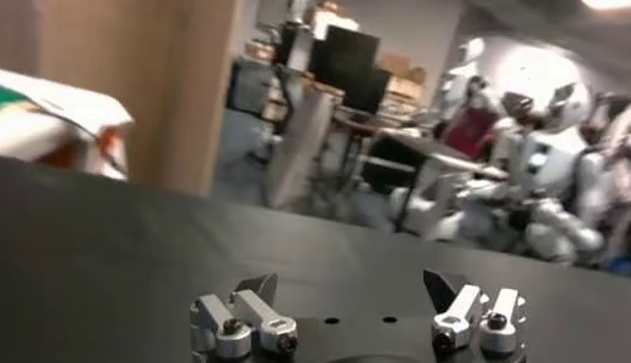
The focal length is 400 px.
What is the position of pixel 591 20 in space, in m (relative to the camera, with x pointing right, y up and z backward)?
(3.964, 2.314, -5.483)

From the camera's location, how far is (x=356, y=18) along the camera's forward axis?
6.441 m

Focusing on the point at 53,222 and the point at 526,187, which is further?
the point at 526,187

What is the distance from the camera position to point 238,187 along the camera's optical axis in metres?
3.022

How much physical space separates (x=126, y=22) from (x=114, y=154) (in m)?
0.747

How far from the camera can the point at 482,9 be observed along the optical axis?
596.7 centimetres

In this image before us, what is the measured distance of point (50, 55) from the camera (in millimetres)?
1485

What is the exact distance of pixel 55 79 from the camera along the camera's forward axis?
1524 millimetres

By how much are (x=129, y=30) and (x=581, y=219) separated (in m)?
2.073

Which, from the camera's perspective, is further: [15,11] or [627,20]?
[627,20]

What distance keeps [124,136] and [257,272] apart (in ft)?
5.115

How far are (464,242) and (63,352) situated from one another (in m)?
3.157

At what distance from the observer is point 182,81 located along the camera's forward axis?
67.24 inches

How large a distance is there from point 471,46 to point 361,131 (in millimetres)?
1178

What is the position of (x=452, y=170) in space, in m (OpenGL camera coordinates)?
(0.600, 0.048, -1.716)

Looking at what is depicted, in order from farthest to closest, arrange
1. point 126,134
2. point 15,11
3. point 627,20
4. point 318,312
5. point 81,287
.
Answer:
point 627,20 > point 126,134 > point 15,11 > point 318,312 > point 81,287

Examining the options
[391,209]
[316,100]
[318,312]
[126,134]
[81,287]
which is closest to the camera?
[81,287]

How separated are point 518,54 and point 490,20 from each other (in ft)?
2.225

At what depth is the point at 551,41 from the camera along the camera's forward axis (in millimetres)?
5784

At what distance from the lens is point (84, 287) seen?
0.345 meters

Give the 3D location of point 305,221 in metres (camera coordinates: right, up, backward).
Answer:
(-0.014, -0.059, -0.594)

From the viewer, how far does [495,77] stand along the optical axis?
6.173 m

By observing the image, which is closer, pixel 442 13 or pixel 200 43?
pixel 200 43
